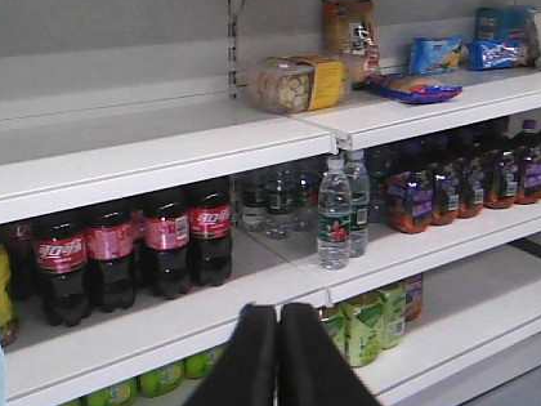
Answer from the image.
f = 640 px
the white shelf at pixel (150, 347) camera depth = 101 cm
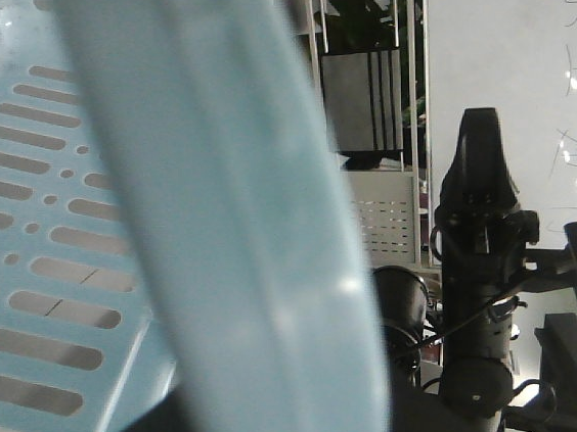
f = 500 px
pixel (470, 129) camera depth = 35 cm
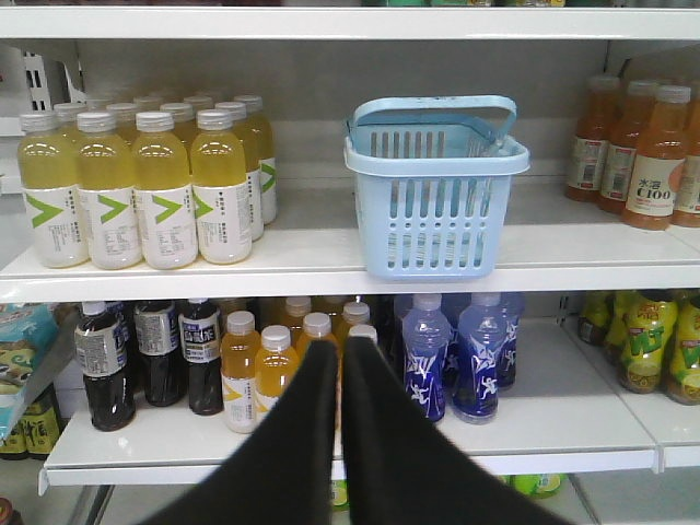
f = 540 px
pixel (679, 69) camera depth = 93 cm
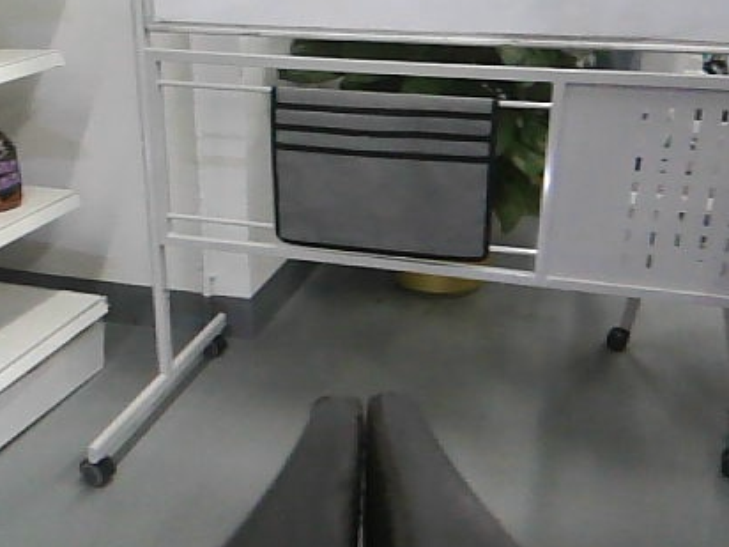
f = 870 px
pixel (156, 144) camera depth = 162 cm
